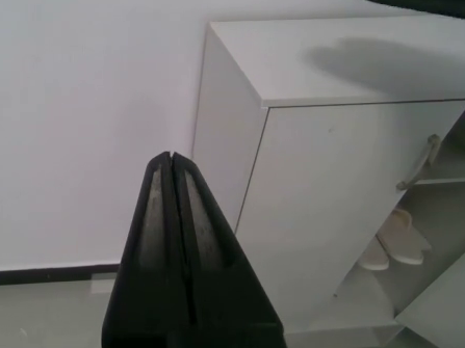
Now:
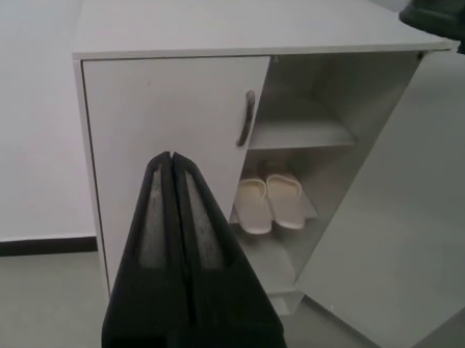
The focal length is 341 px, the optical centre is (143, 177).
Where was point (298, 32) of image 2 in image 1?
out of view
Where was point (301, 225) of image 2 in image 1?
[420, 261]
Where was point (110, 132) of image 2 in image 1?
[274, 180]
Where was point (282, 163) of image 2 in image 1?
hidden
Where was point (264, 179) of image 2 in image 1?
hidden
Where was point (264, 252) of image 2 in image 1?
[354, 280]
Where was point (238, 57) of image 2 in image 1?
[438, 101]
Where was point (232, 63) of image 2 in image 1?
[428, 107]
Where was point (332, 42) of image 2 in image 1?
out of view
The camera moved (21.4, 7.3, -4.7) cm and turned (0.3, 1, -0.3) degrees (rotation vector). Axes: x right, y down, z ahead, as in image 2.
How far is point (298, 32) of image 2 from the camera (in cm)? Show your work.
In image 1: out of view, so can't triangulate
Estimated depth ≈ 48.6 cm
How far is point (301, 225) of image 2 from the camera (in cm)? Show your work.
In image 1: (420, 261)
Lens distortion: small
Corrected for the turn = (420, 261) rotated by (-0.3, -1, 0.3) degrees = (410, 263)
Parallax in x = 410 − 301 = 109 px
Pixels from centre = 410 − 143 = 267 px
Depth = (focal length × move right − pixels from centre × move ahead) / parallax = (341 × 21.4 − 267 × (-4.7)) / 109 = (7297.4 − (-1254.9)) / 109 = 8552.3 / 109 = 78.5 cm
